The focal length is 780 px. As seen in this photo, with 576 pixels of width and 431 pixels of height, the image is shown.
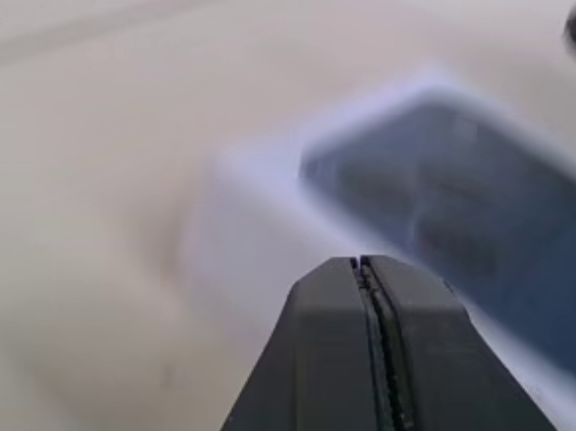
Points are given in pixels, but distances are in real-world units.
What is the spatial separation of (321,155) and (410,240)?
1.14 inches

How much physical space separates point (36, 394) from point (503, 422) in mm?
98

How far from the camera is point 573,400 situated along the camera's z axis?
11.2 cm

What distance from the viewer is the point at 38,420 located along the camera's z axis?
0.136 meters

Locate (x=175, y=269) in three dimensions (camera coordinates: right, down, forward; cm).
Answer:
(-2.5, 1.2, 17.3)

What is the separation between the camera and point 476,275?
14.1 centimetres

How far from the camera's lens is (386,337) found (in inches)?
2.94

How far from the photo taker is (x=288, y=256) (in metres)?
0.143

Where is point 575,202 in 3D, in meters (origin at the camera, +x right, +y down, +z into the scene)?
(0.065, -0.003, 0.176)

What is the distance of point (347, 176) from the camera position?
0.516 feet

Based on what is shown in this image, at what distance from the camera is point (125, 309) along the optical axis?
0.161 metres

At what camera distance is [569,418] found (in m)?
0.110

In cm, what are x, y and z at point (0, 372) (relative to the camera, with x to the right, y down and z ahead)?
(-5.2, 2.9, 14.1)

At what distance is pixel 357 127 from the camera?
0.174 metres
